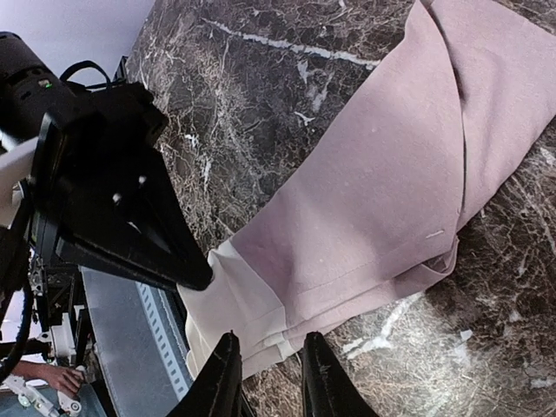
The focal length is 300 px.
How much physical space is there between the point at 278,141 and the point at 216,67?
0.12 metres

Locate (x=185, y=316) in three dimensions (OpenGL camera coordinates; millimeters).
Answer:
(-84, -108, -277)

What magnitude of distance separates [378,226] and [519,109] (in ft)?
0.29

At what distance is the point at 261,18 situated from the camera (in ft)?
0.72

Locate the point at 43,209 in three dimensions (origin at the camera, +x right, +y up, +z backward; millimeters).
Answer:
(-104, -1, -110)

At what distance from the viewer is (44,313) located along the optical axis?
234.3 centimetres

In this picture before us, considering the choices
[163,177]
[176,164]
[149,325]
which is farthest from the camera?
[149,325]

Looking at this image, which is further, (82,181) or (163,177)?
(163,177)

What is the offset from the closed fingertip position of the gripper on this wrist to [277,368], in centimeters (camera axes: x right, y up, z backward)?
(0.5, -6.0, -9.4)

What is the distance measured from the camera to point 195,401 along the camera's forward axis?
0.06 m

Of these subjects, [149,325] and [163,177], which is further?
[149,325]

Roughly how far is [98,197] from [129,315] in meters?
0.35

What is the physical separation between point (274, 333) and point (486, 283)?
0.413 ft

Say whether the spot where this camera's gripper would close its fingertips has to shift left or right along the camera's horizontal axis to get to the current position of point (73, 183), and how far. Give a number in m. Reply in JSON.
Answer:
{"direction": "left", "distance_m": 0.080}

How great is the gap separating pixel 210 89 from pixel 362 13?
16.0 cm

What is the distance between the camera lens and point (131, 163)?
0.14 metres

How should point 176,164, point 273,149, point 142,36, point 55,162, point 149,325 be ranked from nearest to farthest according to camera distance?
point 55,162 → point 273,149 → point 176,164 → point 149,325 → point 142,36

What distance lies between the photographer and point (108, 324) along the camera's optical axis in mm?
484

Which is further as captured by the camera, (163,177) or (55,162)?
(163,177)

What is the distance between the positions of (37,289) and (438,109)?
11.574 feet

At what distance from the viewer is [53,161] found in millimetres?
98

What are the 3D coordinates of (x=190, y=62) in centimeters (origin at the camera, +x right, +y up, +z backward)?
(-8.9, 16.4, -30.1)

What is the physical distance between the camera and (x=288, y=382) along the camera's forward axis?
0.590 ft

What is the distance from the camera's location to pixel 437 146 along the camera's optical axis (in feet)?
0.40

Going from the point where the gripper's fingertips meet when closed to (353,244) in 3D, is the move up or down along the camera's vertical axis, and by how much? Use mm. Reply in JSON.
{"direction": "up", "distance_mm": 33}

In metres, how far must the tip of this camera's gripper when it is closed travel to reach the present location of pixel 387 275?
0.07

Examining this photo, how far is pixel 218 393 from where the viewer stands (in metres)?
0.07
